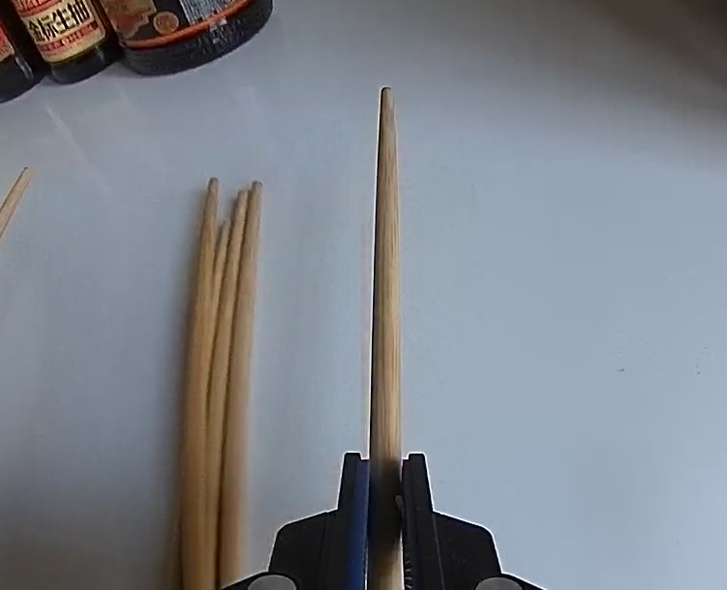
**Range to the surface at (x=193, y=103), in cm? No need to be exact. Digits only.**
31

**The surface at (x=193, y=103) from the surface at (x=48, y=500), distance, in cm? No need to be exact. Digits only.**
22

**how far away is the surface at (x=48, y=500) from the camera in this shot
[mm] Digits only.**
185

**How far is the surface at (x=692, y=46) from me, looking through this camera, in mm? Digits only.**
267

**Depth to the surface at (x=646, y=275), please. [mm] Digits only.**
193

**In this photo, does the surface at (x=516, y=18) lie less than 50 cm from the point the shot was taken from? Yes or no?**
Yes

